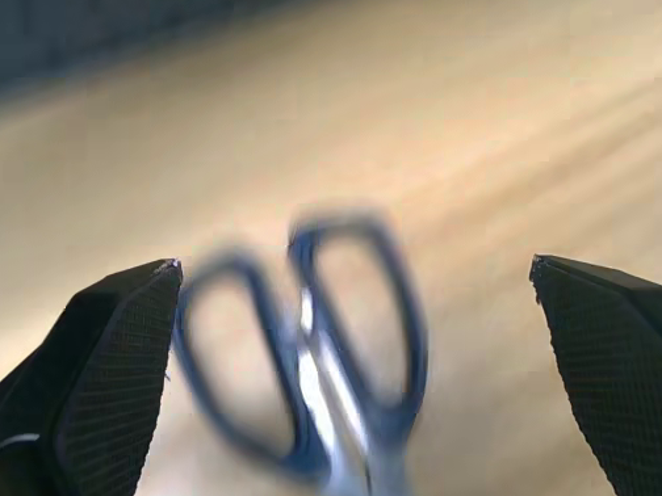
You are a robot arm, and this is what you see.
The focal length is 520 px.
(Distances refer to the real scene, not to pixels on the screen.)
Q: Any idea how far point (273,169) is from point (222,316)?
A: Around 60 mm.
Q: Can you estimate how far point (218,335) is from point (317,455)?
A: Around 51 mm.
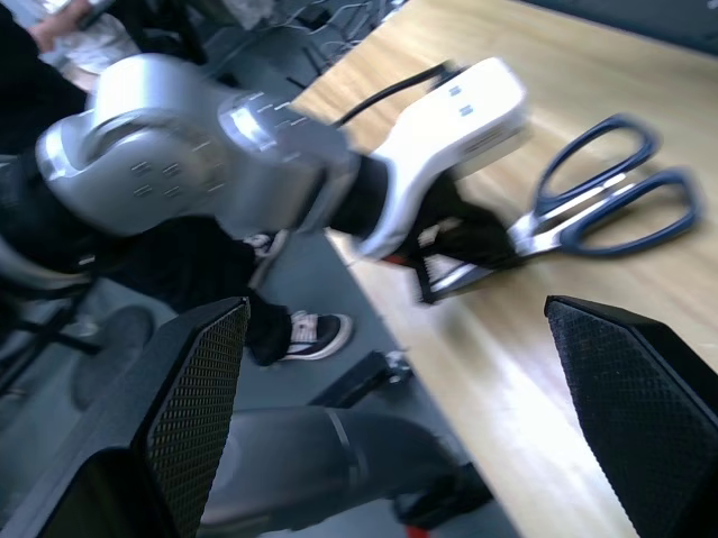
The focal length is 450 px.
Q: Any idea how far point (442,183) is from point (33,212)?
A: Around 189 mm.
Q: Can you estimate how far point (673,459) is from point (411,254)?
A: Around 192 mm.
